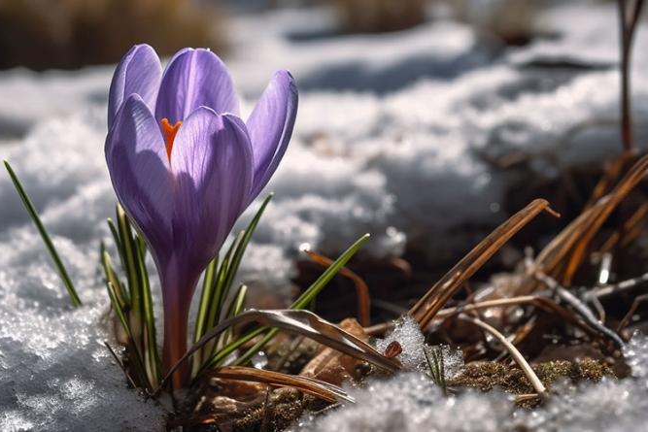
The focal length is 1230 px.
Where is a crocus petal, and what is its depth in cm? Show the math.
Position in the image: (210, 181)
Edges: (200, 270), (216, 113)
Size in pixels = √((216 - 200)² + (270 - 113)²) = 158 px
True size ≈ 3.8 cm
Distance from the camera = focal length · true size / size in pixels = 1230 · 3.8 / 158 = 29.6 cm
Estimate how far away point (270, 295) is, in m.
0.406
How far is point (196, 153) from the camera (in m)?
0.293
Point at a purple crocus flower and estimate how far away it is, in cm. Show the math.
Position in the image: (189, 161)
Edges: (175, 380), (198, 50)
Size in pixels = √((198 - 175)² + (380 - 50)²) = 331 px
True size ≈ 8.1 cm
Distance from the camera = focal length · true size / size in pixels = 1230 · 8.1 / 331 = 30.1 cm
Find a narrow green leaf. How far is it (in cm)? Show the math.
Position in the image: (139, 291)
Edges: (118, 204), (156, 381)
Size in pixels = √((156 - 118)² + (381 - 204)²) = 181 px
True size ≈ 4.9 cm
Distance from the camera = focal length · true size / size in pixels = 1230 · 4.9 / 181 = 33.3 cm
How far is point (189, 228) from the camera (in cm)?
30.3
